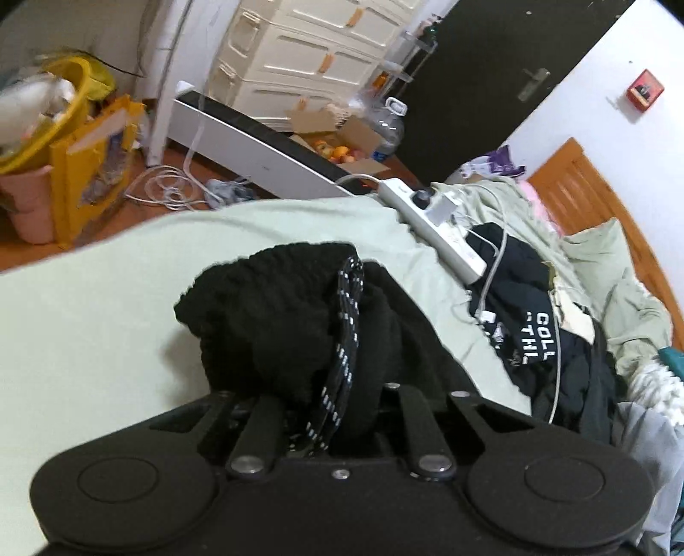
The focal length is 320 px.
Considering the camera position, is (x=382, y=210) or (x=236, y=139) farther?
(x=236, y=139)

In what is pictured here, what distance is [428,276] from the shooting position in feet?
1.507

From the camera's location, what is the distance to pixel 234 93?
107.0cm

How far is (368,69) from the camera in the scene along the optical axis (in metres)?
1.370

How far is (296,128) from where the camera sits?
4.155 ft

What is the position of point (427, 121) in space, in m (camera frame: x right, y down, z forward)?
(0.518, -1.031, 1.704)

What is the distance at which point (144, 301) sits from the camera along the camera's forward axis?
0.235 m

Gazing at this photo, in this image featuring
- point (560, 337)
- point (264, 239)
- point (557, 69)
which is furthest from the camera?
point (557, 69)

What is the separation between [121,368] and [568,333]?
650 mm

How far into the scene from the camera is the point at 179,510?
0.134 feet

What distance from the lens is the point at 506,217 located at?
2.895ft

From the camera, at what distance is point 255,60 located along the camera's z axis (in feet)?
3.139

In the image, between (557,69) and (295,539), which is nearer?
(295,539)

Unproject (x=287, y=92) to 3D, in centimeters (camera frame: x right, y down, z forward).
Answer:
(-24.5, -87.9, 120.6)

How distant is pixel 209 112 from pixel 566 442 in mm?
1222

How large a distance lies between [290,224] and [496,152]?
1.516 m

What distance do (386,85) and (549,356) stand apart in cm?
182.6

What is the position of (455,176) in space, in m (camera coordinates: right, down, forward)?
(0.582, -0.590, 1.504)

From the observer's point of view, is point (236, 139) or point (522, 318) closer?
point (522, 318)

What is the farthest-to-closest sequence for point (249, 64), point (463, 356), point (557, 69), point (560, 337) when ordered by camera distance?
point (557, 69), point (249, 64), point (560, 337), point (463, 356)

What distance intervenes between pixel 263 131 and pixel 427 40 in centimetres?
121.3

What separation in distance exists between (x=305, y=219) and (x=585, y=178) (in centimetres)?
154.8

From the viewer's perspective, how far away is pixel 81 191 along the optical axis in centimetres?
52.7
